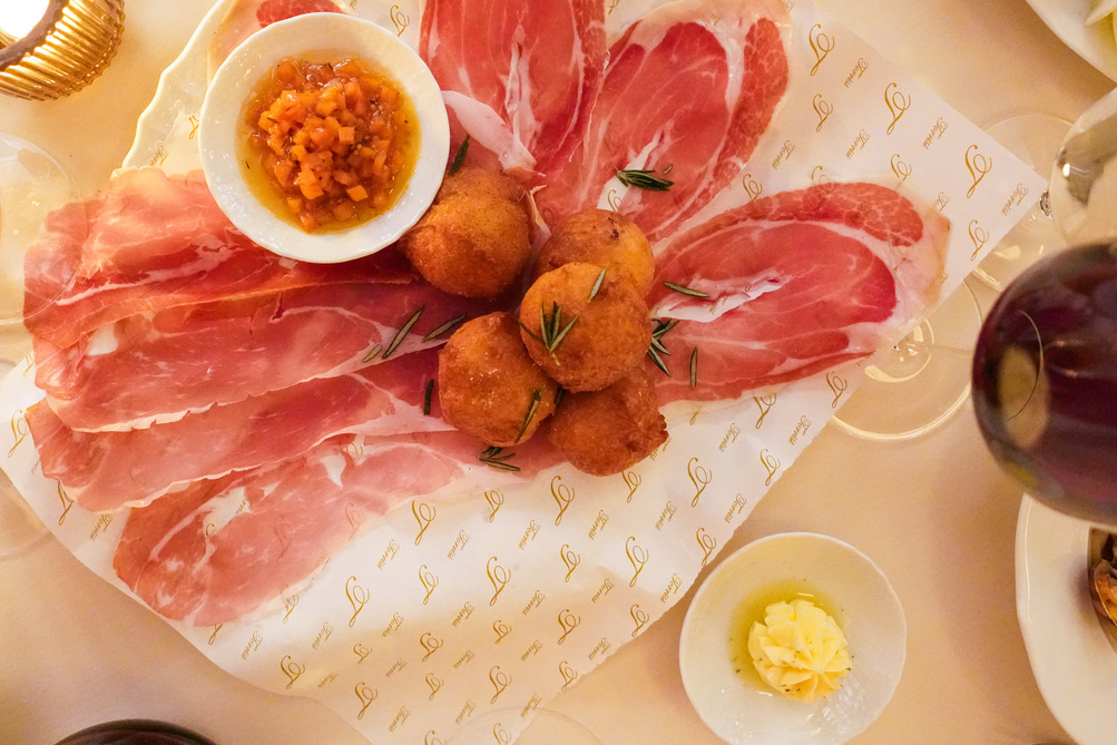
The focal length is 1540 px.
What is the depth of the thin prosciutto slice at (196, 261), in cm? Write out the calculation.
Opposite edges: (25, 324), (401, 253)
Physical span ≈ 15.0 cm
Span in the image = √((401 − 25)² + (324 − 253)²) = 383 px
Depth = focal length × physical span ÷ span in the image = 1540 × 15.0 ÷ 383 = 60.3 cm
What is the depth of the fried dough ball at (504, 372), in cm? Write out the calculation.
Opposite edges: (497, 312), (497, 446)
Physical span ≈ 5.1 cm
Span in the image = 446 − 312 = 134 px
Depth = focal length × physical span ÷ span in the image = 1540 × 5.1 ÷ 134 = 58.6 cm
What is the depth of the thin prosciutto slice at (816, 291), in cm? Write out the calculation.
Opposite edges: (653, 311), (948, 228)
Physical span ≈ 12.2 cm
Span in the image = √((948 − 653)² + (311 − 228)²) = 306 px
Depth = focal length × physical span ÷ span in the image = 1540 × 12.2 ÷ 306 = 61.4 cm
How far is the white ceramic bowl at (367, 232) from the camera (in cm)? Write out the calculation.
Opposite edges: (323, 12), (323, 263)
Physical span ≈ 9.6 cm
Span in the image = 263 − 12 = 251 px
Depth = focal length × physical span ÷ span in the image = 1540 × 9.6 ÷ 251 = 58.9 cm
